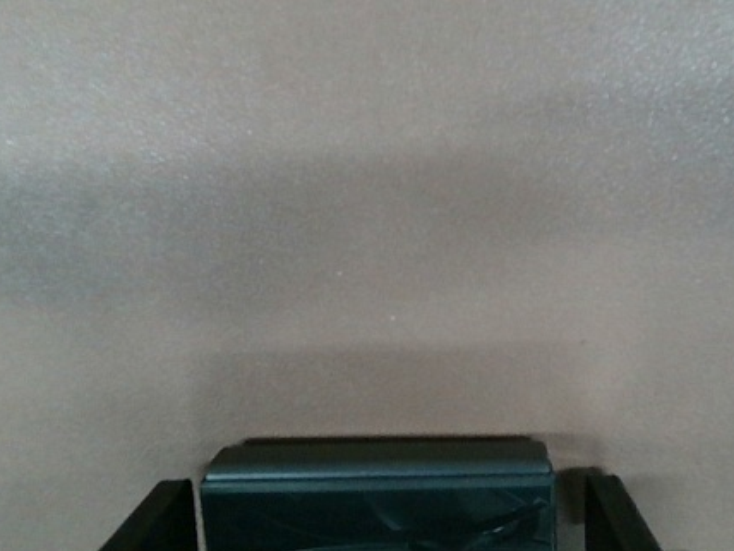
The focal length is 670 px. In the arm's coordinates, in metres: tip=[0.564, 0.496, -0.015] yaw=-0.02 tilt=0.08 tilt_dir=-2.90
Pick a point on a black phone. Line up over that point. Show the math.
Black phone: pixel (376, 538)
Spot straight below the gripper: (391, 489)
Gap right in the picture ≈ 0.002 m
Gap up in the picture ≈ 0.008 m, after correcting for the viewing angle (in raw pixels, the point is below the landing spot)
Picture right, in the arm's axes = (cos(yaw), sin(yaw)) = (cos(-0.02), sin(-0.02)) = (1.000, -0.020)
Picture up, in the arm's axes = (-sin(yaw), cos(yaw)) = (0.020, 1.000)
Move = gap right × picture right + gap up × picture up = 0.002 × (1.000, -0.020) + 0.008 × (0.020, 1.000) = (0.002, 0.008) m
Target = tip + move = (0.564, 0.496) + (0.002, 0.008) = (0.566, 0.504) m
Length of the move = √(0.002² + 0.008²) = 0.008 m
Lined up to begin with (within 0.02 m)? 0.008 < 0.02, so yes
